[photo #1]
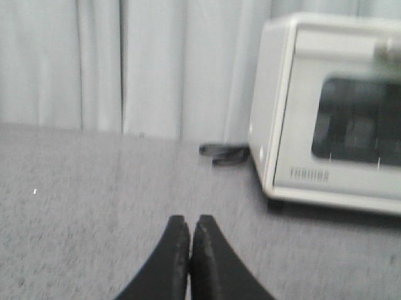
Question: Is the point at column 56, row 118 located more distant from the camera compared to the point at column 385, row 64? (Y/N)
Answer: Y

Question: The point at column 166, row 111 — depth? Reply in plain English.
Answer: The point at column 166, row 111 sits about 68.4 cm away.

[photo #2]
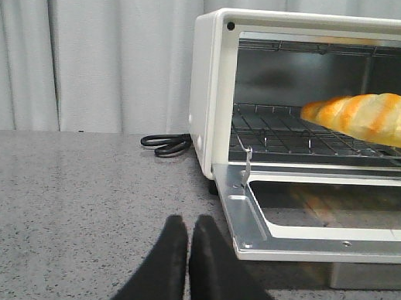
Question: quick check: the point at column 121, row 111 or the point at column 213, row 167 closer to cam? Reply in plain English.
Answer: Should be the point at column 213, row 167.

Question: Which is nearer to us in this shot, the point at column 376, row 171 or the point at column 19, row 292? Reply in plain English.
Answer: The point at column 19, row 292 is closest.

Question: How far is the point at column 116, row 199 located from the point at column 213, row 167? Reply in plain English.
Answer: 11.2 cm

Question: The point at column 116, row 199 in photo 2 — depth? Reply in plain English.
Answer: The camera is 41.8 cm from the point at column 116, row 199 in photo 2.

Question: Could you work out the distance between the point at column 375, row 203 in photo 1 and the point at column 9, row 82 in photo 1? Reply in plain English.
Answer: Somewhere around 61.5 cm.

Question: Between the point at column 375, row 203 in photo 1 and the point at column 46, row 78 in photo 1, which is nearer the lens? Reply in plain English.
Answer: That's the point at column 375, row 203 in photo 1.

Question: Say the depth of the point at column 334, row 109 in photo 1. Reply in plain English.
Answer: Roughly 38.9 cm from the viewpoint.

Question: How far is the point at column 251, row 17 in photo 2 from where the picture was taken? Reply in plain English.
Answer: About 36.6 cm.

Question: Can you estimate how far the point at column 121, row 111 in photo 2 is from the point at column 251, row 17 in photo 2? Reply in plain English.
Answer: Just about 37.3 cm.

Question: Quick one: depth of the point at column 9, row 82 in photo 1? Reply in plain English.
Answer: That's 67.7 cm.

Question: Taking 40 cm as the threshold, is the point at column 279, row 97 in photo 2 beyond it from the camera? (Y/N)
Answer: Y

